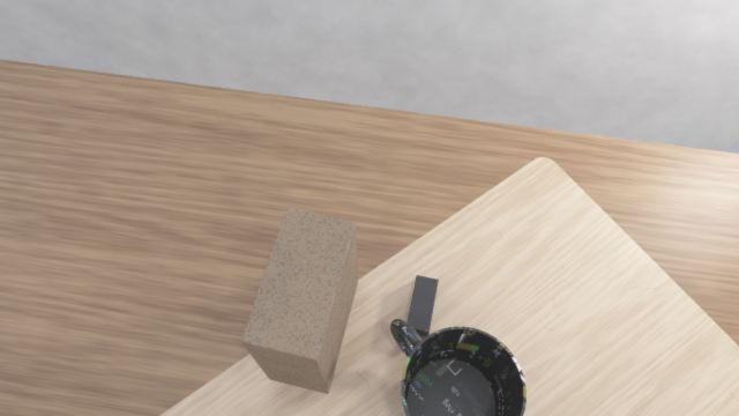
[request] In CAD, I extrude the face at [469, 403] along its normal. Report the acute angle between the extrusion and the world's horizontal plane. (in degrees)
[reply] Approximately 90°.
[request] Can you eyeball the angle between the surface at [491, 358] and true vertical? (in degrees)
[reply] Approximately 5°.
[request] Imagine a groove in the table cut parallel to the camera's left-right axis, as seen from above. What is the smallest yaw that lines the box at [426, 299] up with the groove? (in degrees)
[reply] Approximately 78°.
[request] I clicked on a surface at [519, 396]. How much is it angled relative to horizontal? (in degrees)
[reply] Approximately 85°.
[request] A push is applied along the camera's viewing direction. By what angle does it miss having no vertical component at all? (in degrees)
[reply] Approximately 63°.
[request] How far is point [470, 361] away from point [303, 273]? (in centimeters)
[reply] Approximately 19.1 centimetres.
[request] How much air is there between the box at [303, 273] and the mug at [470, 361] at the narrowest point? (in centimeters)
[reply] Approximately 4.1 centimetres.
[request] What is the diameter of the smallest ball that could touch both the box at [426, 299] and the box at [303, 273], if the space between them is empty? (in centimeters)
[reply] Approximately 5.4 centimetres.
